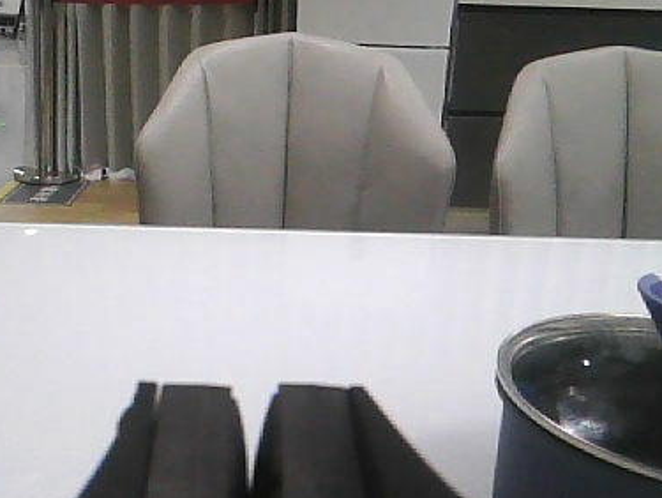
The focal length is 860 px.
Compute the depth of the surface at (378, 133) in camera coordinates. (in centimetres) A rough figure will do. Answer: 135 centimetres
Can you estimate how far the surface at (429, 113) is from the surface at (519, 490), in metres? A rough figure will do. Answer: 0.99 metres
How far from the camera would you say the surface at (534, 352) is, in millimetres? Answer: 455 millimetres
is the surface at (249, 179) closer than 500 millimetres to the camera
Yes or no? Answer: No
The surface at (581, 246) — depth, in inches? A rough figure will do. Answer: 36 inches
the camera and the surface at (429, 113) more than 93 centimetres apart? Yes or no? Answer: Yes
